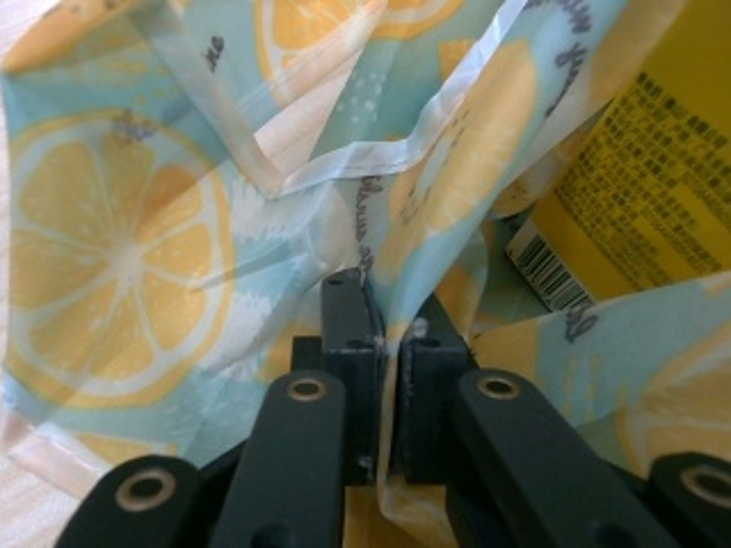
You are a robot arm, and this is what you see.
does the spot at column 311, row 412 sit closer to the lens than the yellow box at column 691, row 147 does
yes

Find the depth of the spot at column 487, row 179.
approximately 8.0 cm

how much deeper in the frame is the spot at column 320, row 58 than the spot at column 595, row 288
approximately 7.2 cm

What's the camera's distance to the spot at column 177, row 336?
approximately 13.8 cm

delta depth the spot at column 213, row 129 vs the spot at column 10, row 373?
approximately 4.4 cm

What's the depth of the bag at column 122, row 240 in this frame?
approximately 14.8 cm

